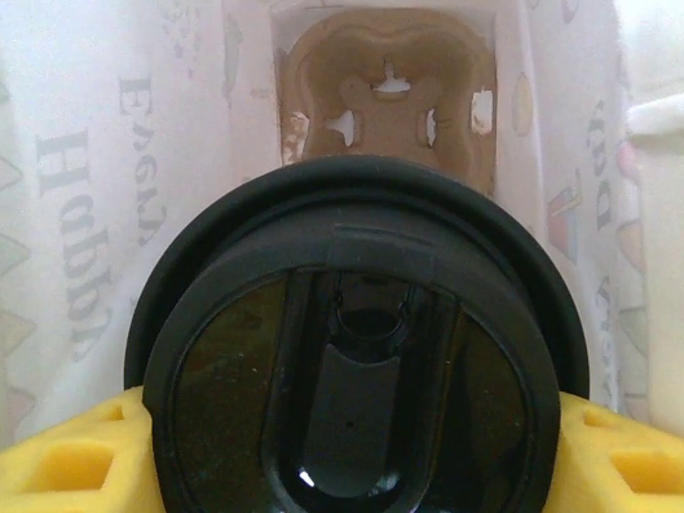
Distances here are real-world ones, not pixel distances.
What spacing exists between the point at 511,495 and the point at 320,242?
0.049 meters

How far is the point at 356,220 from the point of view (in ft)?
0.261

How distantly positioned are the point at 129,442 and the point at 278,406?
0.022 meters

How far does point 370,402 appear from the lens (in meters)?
0.079

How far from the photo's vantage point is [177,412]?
80mm

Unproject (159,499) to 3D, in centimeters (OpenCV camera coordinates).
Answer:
(-2.2, 2.9, 6.2)

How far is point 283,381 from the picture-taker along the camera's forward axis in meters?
0.079

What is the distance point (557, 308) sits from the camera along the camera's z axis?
89 mm

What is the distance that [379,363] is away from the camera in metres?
0.078

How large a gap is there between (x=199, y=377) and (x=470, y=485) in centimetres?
4.5

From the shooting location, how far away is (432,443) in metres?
0.078

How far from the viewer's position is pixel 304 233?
0.249 feet

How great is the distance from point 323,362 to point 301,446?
0.015m

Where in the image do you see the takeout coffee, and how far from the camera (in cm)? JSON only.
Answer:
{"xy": [353, 383], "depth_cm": 7.9}

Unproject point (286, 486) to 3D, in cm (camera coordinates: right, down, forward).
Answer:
(-0.9, 3.6, 8.0)
